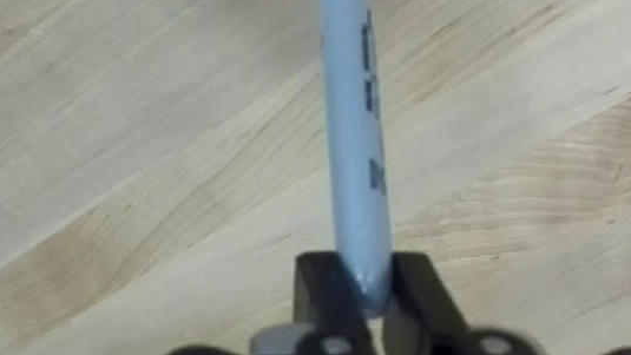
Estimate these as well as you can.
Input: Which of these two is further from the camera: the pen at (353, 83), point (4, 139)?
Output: Point (4, 139).
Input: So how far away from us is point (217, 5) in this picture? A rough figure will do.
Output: 38 centimetres.
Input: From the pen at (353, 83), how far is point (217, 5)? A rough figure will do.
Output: 21 centimetres.
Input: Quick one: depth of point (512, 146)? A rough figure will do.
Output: 39 centimetres.
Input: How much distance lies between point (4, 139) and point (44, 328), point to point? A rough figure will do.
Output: 11 centimetres.
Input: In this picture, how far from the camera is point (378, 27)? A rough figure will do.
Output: 37 centimetres.
